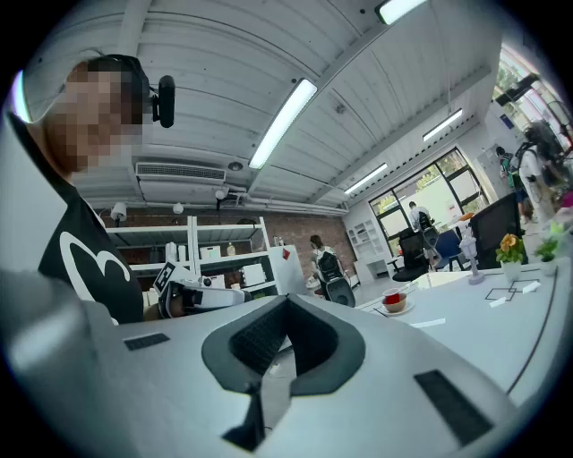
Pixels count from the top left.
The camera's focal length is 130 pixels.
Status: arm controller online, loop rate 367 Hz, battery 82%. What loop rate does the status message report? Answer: The status message reports a loop rate of 367 Hz.
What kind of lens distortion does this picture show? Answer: Strong fisheye distortion
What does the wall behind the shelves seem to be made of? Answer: It seems to be made of brick.
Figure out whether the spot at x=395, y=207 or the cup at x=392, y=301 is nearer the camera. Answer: the cup at x=392, y=301
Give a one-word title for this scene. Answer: Workspace
